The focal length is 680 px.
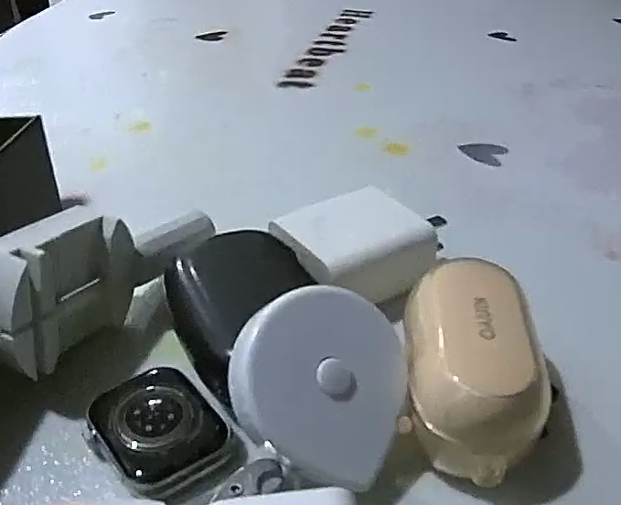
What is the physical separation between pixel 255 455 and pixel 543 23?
1.876 ft

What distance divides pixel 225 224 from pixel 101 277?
0.288 feet

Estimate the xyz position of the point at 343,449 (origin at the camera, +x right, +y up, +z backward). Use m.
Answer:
(0.009, -0.054, -0.182)

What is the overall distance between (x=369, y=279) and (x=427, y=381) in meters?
0.068

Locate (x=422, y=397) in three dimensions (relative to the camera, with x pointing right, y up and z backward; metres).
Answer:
(0.032, -0.041, -0.189)

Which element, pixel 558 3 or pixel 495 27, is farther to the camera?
pixel 558 3

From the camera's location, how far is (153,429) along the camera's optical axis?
0.198m

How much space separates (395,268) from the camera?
10.07 inches

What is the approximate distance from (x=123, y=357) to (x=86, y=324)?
0.019 metres

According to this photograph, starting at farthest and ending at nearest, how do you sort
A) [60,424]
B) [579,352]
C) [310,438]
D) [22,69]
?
[22,69] → [579,352] → [60,424] → [310,438]

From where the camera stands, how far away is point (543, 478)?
0.196 metres

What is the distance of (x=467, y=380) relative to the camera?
0.181 meters

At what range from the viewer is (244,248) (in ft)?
0.803

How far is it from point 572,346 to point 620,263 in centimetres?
7.0

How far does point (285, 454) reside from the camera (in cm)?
17.6

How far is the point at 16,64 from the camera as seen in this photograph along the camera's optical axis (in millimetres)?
541

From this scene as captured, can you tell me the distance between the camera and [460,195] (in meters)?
0.336

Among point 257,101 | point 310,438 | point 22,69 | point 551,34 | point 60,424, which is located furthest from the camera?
point 551,34

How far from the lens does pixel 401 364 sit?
19.7cm

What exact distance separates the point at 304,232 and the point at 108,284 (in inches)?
2.93

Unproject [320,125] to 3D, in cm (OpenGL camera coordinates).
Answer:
(0.6, 7.6, -40.2)

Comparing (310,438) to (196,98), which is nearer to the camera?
(310,438)

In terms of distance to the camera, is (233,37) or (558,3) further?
(558,3)
